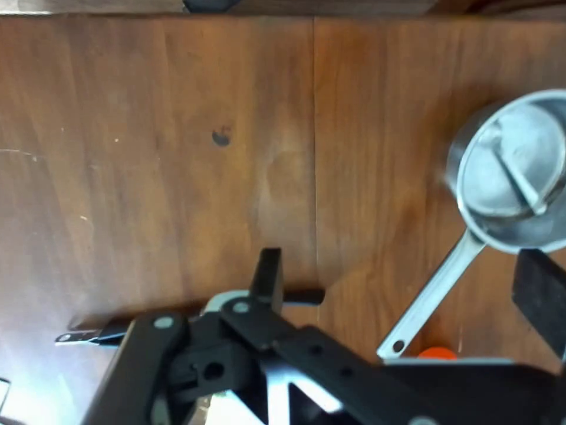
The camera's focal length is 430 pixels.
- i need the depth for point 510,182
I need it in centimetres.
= 45.9
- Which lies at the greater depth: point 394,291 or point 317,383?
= point 394,291
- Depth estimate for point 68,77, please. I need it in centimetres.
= 45.0
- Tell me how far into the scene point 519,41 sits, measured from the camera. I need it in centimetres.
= 41.5
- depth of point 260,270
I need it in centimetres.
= 13.8
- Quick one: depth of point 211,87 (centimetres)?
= 44.5
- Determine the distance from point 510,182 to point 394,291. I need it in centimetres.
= 18.3
